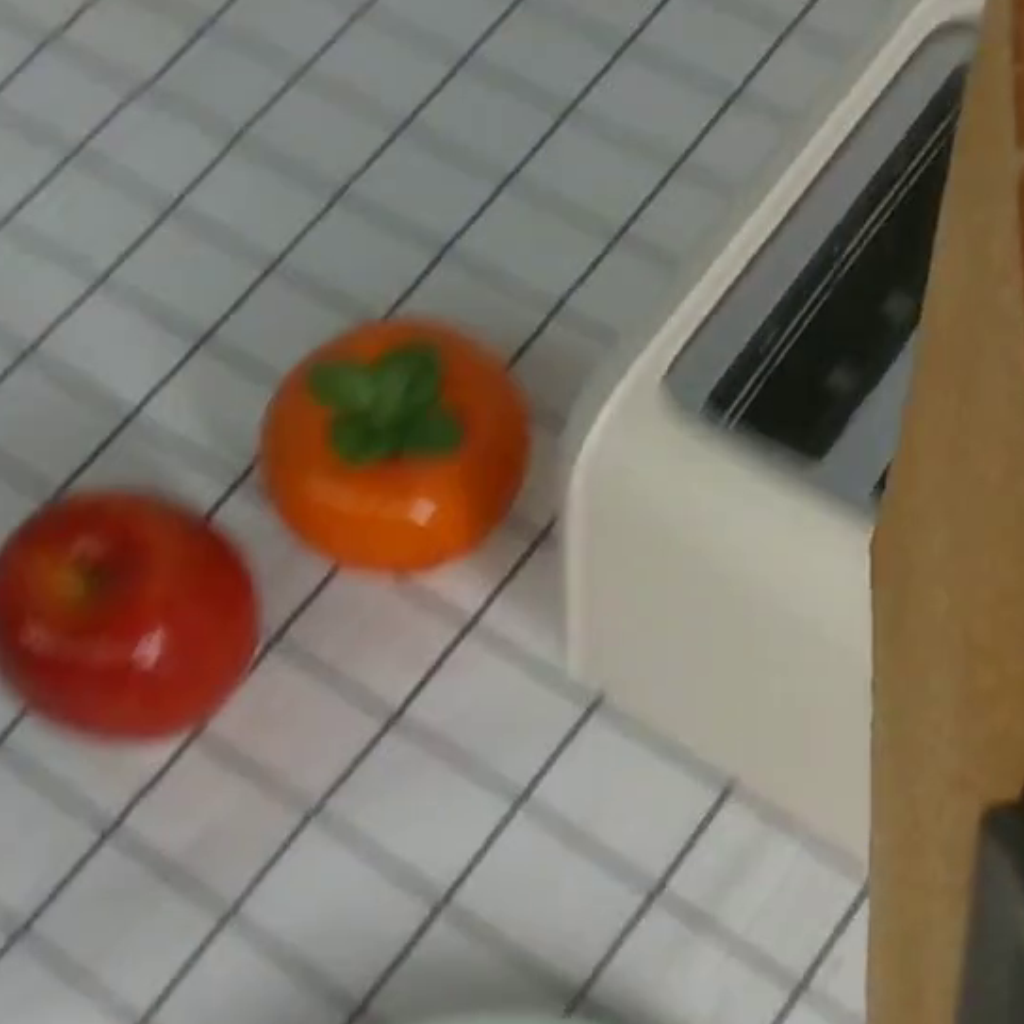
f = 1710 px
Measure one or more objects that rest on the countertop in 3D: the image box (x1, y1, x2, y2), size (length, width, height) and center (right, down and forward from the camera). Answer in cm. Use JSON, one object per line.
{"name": "orange persimmon", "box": [260, 319, 530, 571], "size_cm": [7.5, 7.5, 5.9], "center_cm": [-3.4, -1.2, 54.2]}

